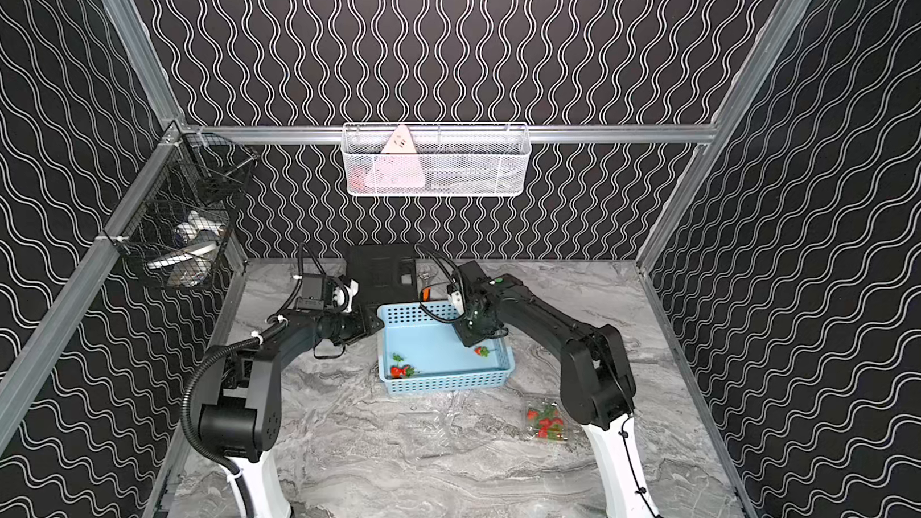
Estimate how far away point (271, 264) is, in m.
1.22
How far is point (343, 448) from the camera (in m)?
0.89
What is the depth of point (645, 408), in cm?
94.2
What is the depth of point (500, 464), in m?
0.87
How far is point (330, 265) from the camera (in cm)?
122.4
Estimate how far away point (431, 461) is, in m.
0.87
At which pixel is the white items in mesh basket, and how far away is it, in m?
(195, 240), 0.866 m
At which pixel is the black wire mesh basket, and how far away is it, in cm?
(176, 234), 85.1 cm
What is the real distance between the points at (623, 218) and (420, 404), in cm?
74.1
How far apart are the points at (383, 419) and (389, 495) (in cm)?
15.8
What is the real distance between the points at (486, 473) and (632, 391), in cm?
36.3
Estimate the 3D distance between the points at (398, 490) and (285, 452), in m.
0.25
